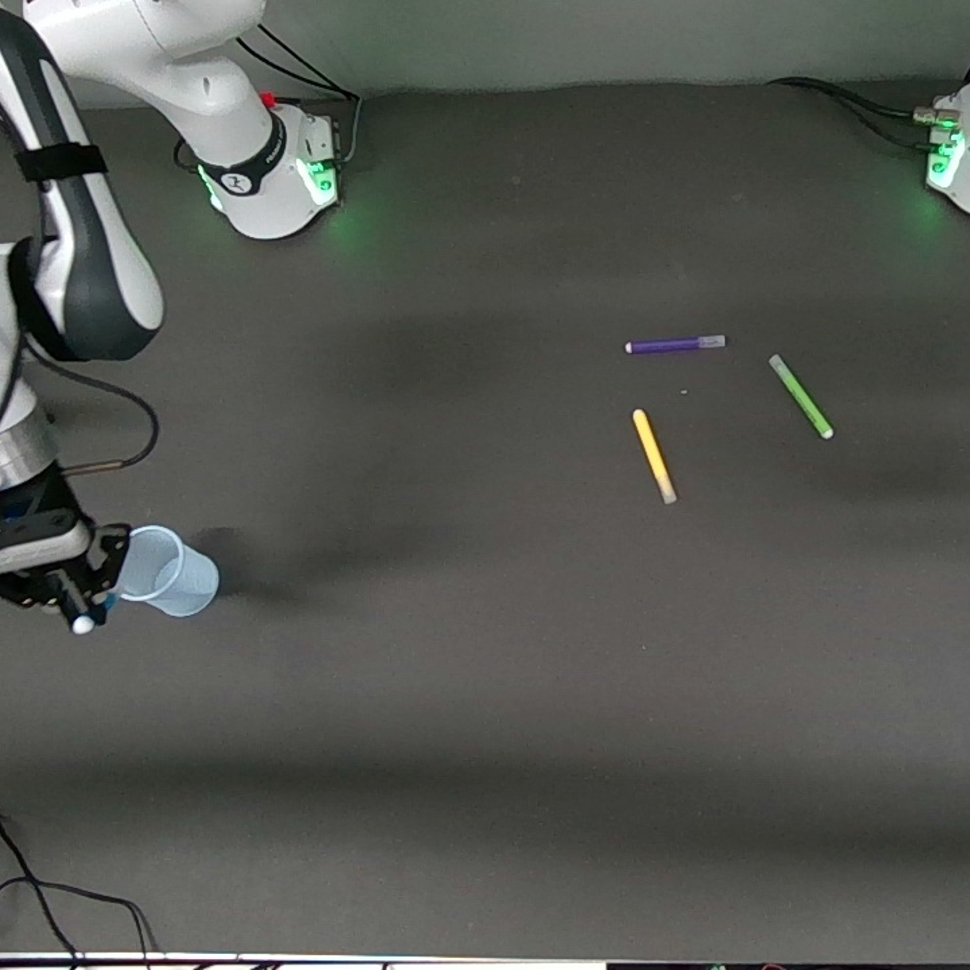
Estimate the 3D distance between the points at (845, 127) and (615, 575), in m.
0.754
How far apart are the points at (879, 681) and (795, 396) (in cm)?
36.8
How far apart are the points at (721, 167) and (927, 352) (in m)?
0.398
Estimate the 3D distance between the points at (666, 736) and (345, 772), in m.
0.369
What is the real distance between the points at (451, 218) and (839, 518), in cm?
68.9
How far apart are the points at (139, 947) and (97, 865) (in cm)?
10.3
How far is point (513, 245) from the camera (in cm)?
124.2
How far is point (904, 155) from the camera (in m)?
1.267
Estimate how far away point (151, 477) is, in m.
1.146
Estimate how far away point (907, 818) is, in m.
0.965
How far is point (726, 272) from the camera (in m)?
1.215
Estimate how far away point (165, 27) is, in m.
0.947
